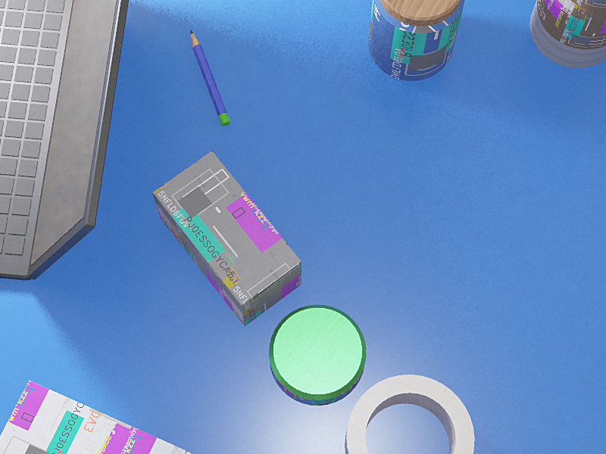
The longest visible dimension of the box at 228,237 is 0.14m.
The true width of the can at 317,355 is 0.08m.
